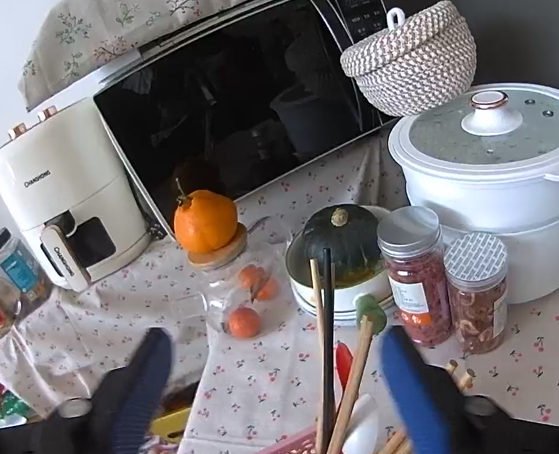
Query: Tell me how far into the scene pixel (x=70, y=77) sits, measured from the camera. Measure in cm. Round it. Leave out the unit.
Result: 37
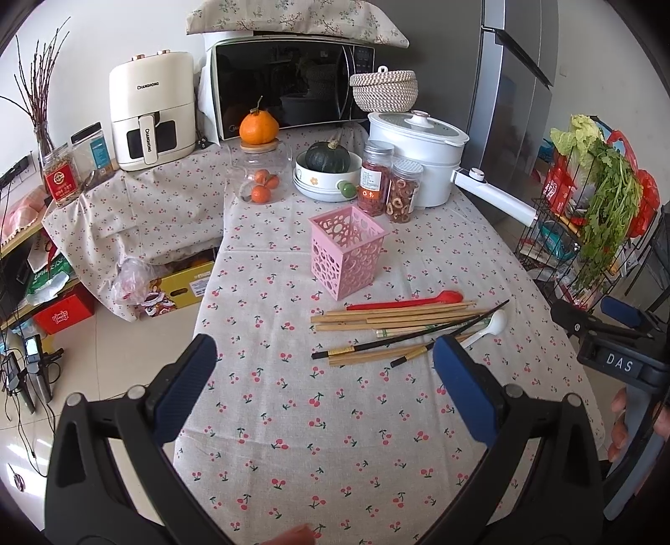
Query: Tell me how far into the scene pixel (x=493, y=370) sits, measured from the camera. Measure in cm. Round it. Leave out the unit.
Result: 27
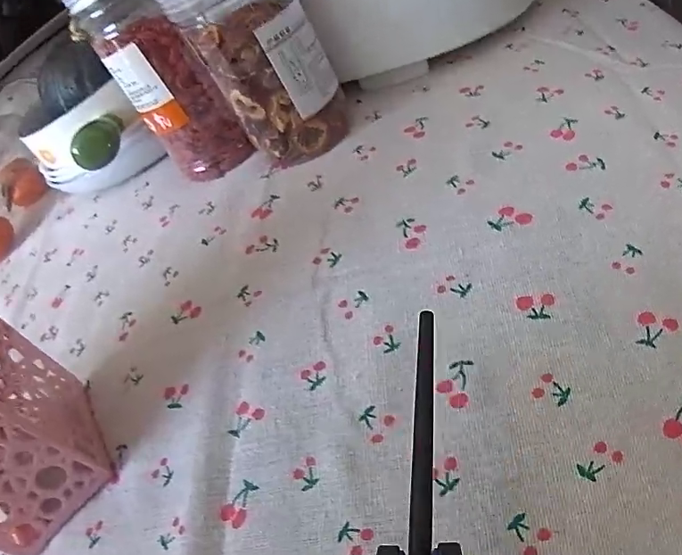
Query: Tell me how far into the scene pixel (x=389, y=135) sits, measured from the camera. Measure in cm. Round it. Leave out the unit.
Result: 28
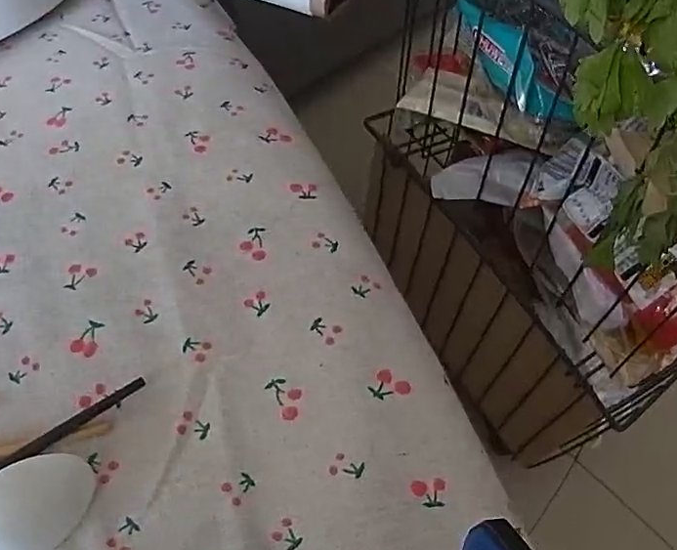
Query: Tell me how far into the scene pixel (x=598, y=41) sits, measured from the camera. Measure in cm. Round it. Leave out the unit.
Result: 16
